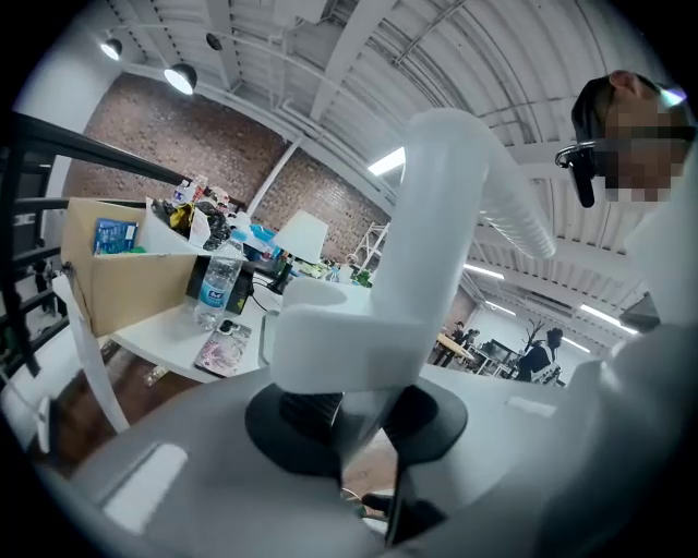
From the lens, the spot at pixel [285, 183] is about 8.3 feet away.
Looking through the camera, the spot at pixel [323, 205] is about 9.5 feet away.
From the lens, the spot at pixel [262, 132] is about 6.9 feet away.
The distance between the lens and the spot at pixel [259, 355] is 1.0 feet.
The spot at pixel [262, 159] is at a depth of 7.4 feet.
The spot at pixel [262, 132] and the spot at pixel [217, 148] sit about 2.7 feet from each other.
